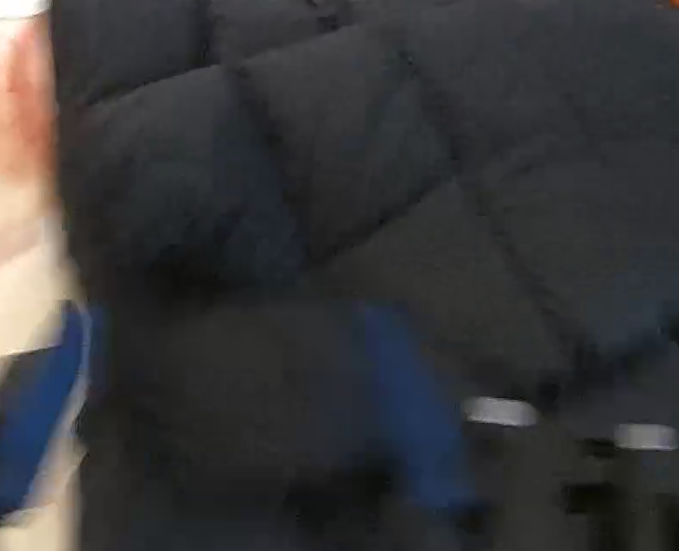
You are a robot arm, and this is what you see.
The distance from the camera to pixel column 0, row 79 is 21 cm.
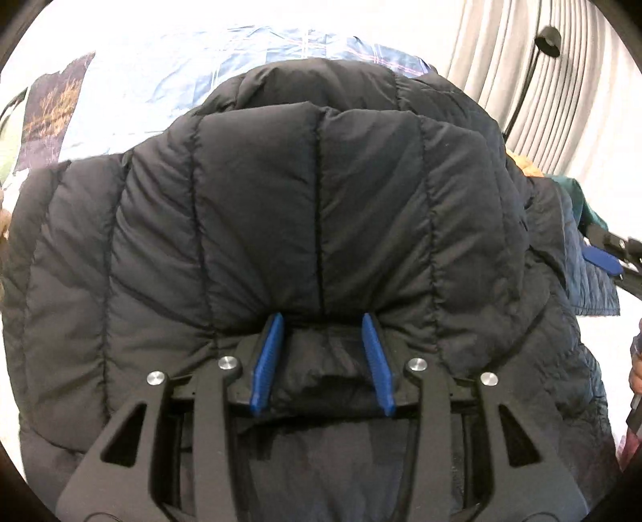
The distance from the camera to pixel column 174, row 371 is 9 cm.
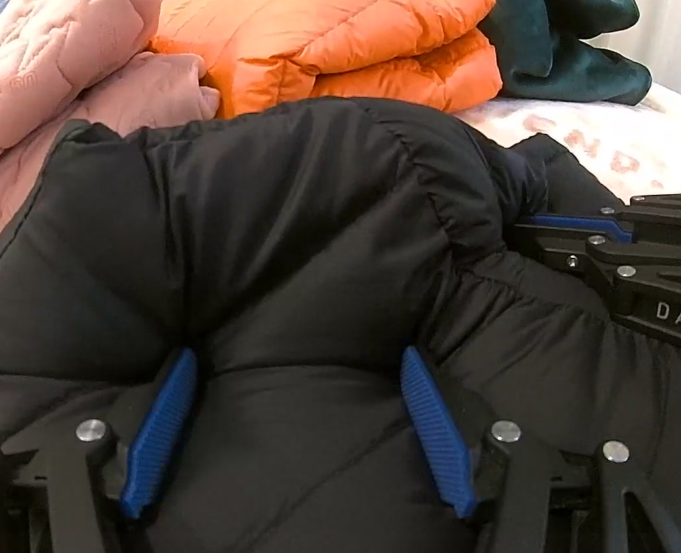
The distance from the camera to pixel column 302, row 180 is 11 cm.
